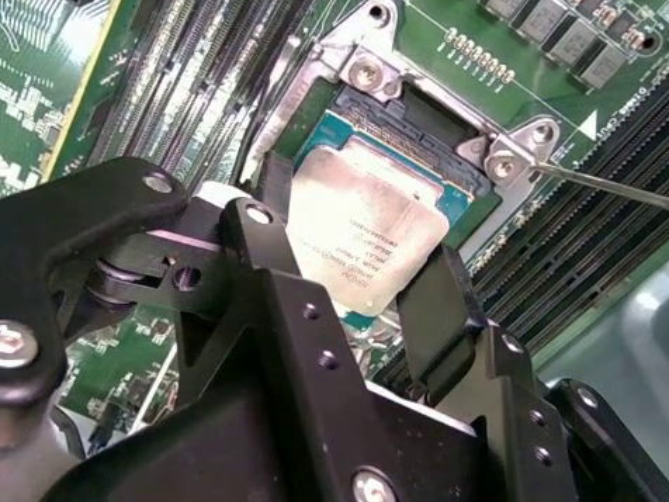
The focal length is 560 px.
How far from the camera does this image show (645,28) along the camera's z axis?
144 mm

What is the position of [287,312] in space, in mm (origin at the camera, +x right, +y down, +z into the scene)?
(-7, 9, 84)

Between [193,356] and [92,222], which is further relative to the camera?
[193,356]

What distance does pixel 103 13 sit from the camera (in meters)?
0.144

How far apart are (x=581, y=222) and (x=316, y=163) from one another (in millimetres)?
83

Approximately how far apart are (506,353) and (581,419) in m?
0.019

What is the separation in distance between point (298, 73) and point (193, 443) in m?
0.111

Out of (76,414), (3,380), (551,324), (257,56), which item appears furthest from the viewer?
(76,414)

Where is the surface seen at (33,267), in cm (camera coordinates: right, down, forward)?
(-4.1, 0.2, 7.4)

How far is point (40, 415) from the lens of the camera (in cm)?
6.3

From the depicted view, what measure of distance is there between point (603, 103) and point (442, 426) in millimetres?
108

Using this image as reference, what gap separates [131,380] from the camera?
21.3 centimetres

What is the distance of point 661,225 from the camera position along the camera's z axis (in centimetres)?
16.8

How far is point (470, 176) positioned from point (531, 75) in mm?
31

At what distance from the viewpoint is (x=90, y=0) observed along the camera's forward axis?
13.9cm

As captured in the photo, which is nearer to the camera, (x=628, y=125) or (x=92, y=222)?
(x=92, y=222)

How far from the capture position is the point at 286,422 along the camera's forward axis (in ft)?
0.233

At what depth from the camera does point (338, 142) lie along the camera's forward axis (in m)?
0.148

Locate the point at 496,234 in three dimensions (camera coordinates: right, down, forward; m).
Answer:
(0.050, -0.005, 0.175)

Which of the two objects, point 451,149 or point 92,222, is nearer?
point 92,222

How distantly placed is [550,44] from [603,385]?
107mm

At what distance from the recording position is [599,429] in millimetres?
111

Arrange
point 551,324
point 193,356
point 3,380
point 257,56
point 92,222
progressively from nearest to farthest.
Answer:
1. point 3,380
2. point 92,222
3. point 193,356
4. point 257,56
5. point 551,324
